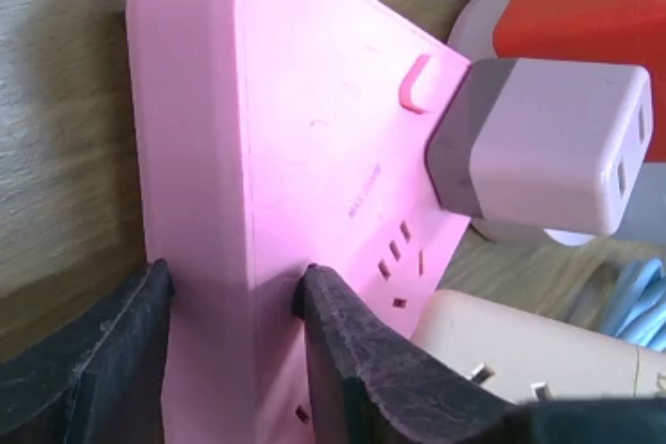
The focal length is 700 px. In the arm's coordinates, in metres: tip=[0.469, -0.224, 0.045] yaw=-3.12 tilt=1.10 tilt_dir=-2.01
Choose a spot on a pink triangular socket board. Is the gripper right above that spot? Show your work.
Pink triangular socket board: at (290, 101)
Where the gripper would land: (235, 275)
Offset right in the picture ≈ -0.001 m
Offset up in the picture ≈ 0.035 m
Picture right, in the arm's axes = (cos(yaw), sin(yaw)) = (cos(-3.12), sin(-3.12)) = (-1.000, -0.022)
Picture up, in the arm's axes = (-sin(yaw), cos(yaw)) = (0.022, -1.000)
Move = offset right × picture right + offset up × picture up = -0.001 × (-1.000, -0.022) + 0.035 × (0.022, -1.000) = (0.002, -0.035) m
Target = tip + move = (0.469, -0.224) + (0.002, -0.035) = (0.471, -0.259) m
Length of the move = √(0.002² + (-0.035)²) = 0.035 m
Lined up (within 0.02 m)? 0.035 ≥ 0.02, so no
